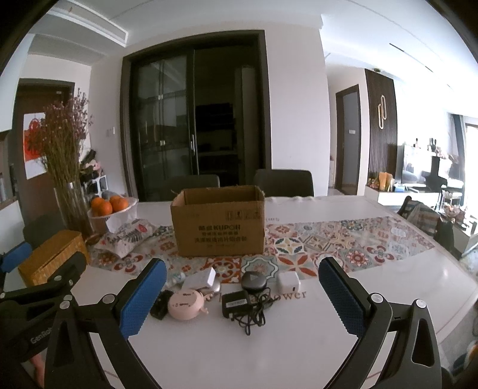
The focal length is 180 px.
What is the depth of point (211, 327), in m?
0.273
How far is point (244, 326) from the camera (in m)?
0.274
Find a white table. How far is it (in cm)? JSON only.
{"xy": [299, 344], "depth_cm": 22.9}
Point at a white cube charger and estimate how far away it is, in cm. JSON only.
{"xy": [287, 283], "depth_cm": 34.0}
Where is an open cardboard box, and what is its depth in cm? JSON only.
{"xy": [218, 221], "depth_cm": 44.3}
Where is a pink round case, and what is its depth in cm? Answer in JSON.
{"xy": [184, 304], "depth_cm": 28.6}
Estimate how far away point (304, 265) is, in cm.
42.7
